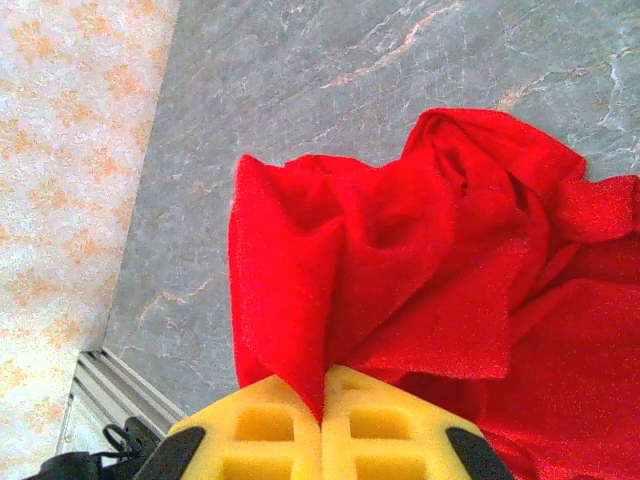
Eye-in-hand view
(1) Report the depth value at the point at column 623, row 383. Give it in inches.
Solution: 7.8 in
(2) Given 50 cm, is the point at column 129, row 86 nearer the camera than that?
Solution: nope
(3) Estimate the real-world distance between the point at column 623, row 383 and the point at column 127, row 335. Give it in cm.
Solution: 58.3 cm
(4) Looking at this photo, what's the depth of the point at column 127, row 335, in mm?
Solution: 572 mm
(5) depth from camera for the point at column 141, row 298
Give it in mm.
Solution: 562 mm
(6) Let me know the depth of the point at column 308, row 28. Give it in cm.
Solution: 42.3 cm
